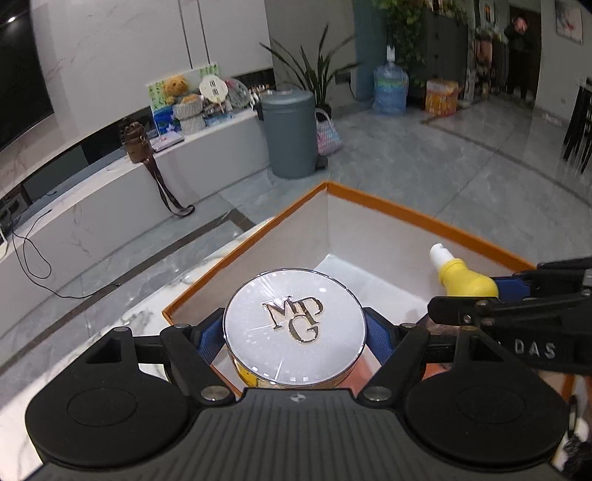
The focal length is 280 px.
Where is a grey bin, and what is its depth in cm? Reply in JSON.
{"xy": [292, 133], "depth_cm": 115.3}
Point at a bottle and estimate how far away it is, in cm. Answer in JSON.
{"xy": [464, 279], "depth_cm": 16.1}
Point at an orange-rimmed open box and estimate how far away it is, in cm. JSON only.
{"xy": [389, 207], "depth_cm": 25.9}
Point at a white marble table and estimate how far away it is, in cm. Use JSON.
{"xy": [147, 316], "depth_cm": 31.9}
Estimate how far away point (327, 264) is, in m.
0.354
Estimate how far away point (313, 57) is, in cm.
142.6
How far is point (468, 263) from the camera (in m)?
0.228
